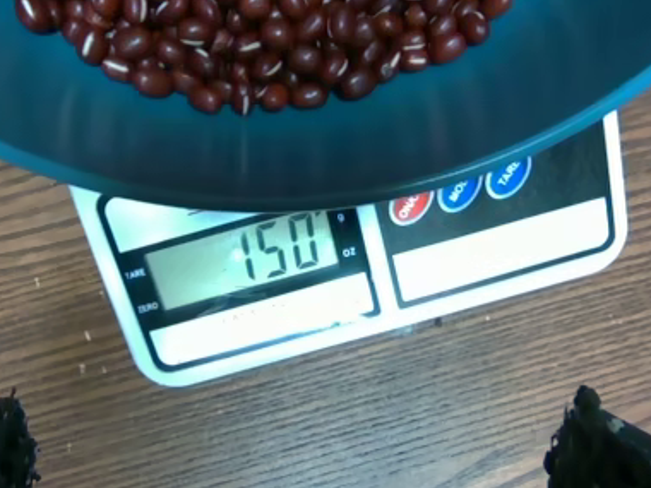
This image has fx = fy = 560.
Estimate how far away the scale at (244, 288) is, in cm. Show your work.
Actual size ≈ 15.3 cm
Edge pixels: (106, 290), (626, 217)
Apparent size = √((626 − 106)² + (290 − 217)²) = 525 px
Distance = focal length × actual size / apparent size = 560 × 15.3 / 525 = 16.3 cm
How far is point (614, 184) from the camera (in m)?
0.162
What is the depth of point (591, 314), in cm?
18.6
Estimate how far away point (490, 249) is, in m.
0.164
